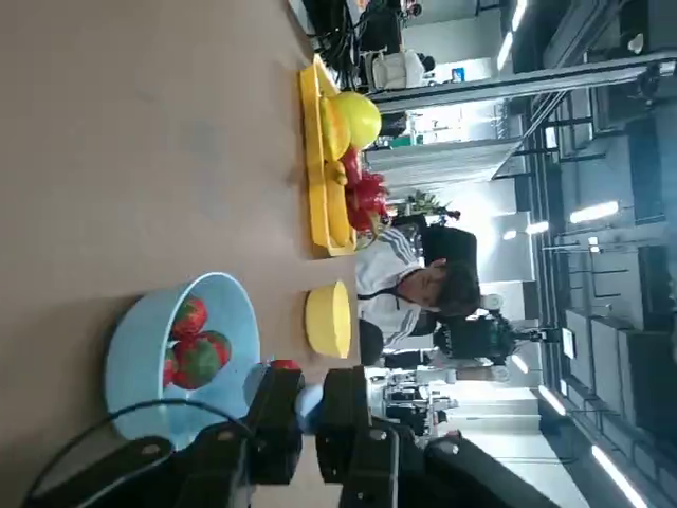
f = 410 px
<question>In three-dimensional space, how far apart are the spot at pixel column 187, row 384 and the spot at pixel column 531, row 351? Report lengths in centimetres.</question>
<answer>685.1</answer>
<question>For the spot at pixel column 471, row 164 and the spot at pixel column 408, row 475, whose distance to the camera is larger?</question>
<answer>spot at pixel column 471, row 164</answer>
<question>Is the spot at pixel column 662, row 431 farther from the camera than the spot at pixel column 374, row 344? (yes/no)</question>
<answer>Yes</answer>
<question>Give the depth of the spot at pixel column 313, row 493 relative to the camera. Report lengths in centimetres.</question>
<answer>57.8</answer>
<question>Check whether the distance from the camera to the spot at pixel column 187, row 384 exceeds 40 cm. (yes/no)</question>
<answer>No</answer>
